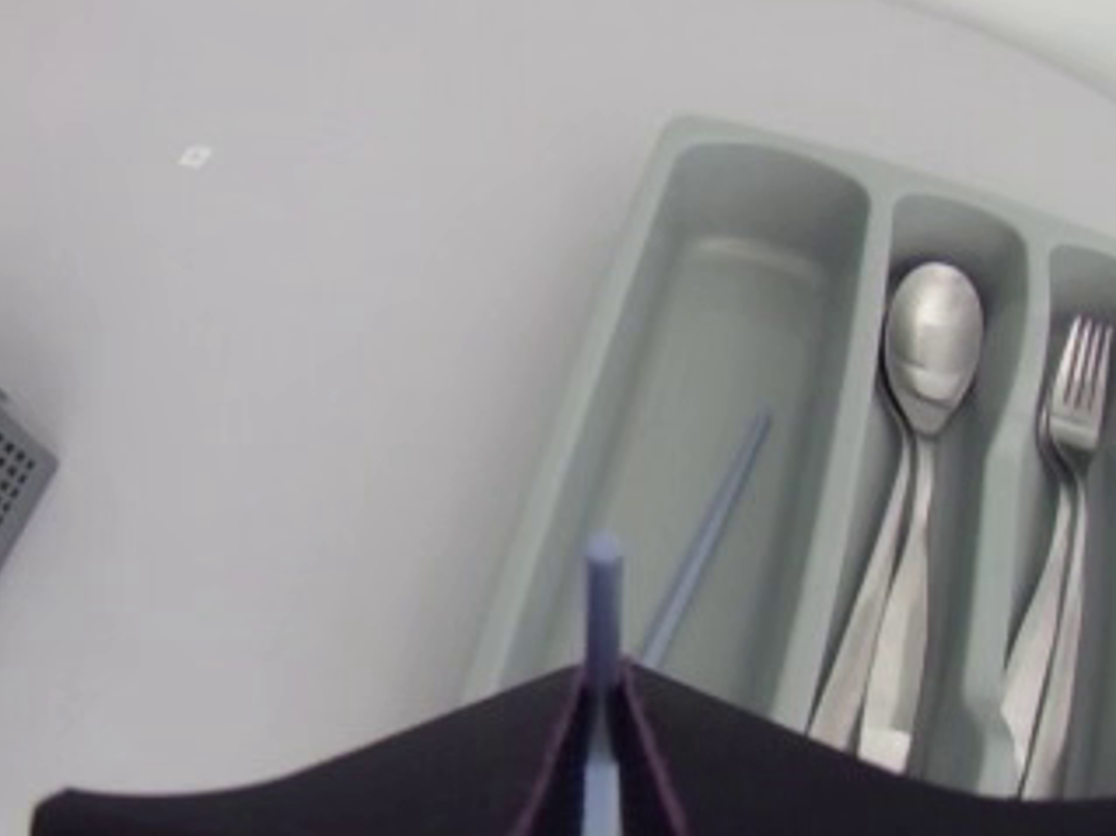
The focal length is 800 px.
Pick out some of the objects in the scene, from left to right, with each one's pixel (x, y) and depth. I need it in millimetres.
silver spoon: [932, 351]; 287 mm
silver fork: [1040, 662]; 250 mm

